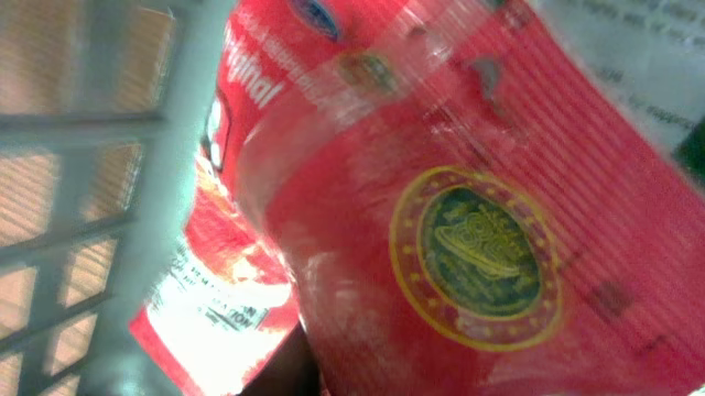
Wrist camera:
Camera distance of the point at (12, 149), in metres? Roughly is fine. approximately 0.07 metres
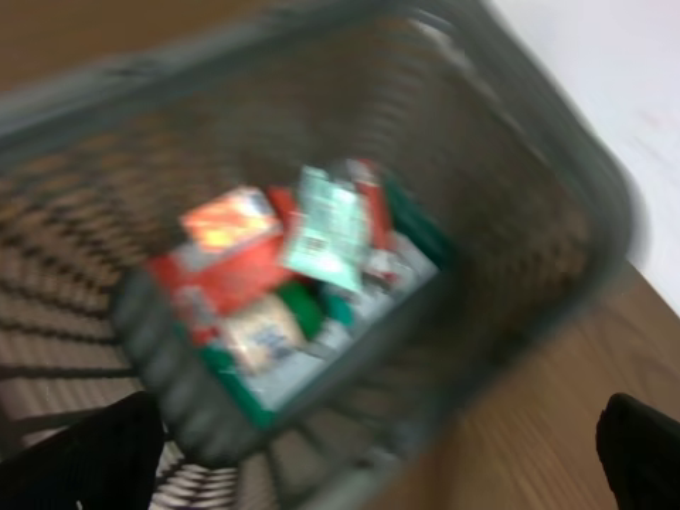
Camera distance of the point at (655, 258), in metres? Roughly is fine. approximately 0.58 metres
